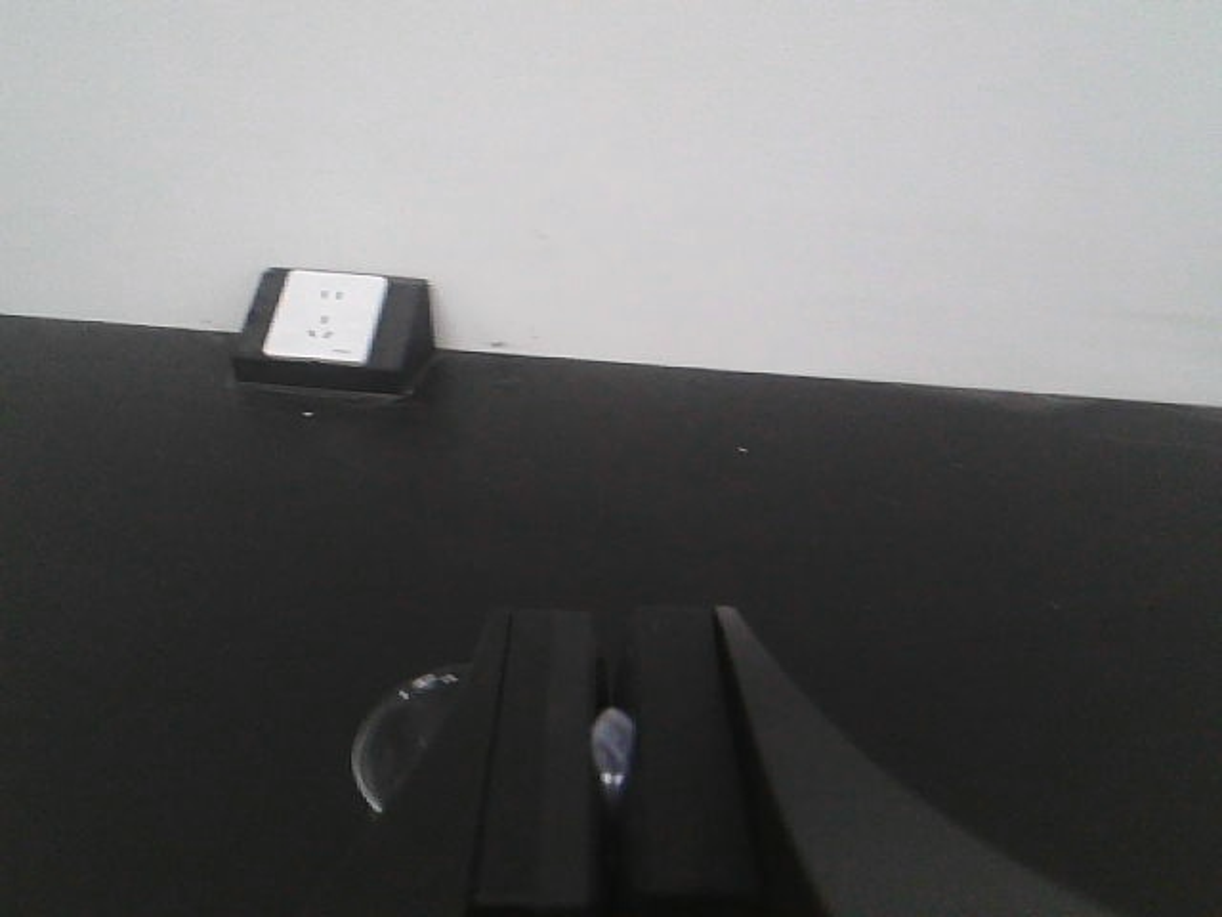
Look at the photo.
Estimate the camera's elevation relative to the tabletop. 37.9 centimeters
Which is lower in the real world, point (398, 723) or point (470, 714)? point (398, 723)
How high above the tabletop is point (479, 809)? 30.9 centimeters
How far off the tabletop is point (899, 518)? 0.0 centimeters
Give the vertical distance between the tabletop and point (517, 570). 0.0 centimeters
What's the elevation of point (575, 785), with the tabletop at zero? 30.7 centimeters
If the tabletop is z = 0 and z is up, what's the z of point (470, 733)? 30.5 centimeters
